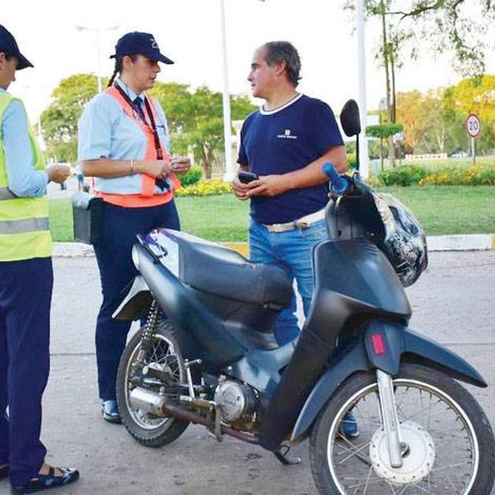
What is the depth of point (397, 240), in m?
3.367
